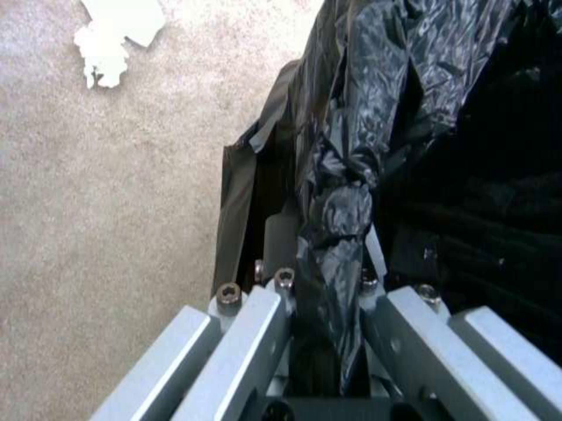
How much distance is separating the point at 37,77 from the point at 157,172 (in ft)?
0.541

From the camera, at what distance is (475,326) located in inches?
3.05

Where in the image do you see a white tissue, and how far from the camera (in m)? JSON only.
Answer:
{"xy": [114, 35], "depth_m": 0.420}

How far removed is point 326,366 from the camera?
0.089 meters

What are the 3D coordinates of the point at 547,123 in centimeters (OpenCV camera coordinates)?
(14.5, -3.4, 15.3)

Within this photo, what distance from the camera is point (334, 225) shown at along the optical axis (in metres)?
0.089

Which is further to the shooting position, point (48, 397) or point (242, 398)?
point (48, 397)

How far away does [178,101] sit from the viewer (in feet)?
1.540

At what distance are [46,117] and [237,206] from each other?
1.144ft

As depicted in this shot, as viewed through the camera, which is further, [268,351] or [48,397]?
[48,397]

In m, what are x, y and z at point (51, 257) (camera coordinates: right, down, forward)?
(-0.265, 0.043, 0.329)

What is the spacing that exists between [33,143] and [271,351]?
15.84 inches

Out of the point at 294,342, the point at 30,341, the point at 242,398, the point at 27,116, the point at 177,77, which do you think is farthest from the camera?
the point at 177,77

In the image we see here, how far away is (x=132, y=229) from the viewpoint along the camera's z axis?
387mm

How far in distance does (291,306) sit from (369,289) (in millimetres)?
30

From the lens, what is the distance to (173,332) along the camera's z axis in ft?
0.257

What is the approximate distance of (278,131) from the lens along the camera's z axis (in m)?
0.154

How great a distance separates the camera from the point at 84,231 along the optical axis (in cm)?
35.4
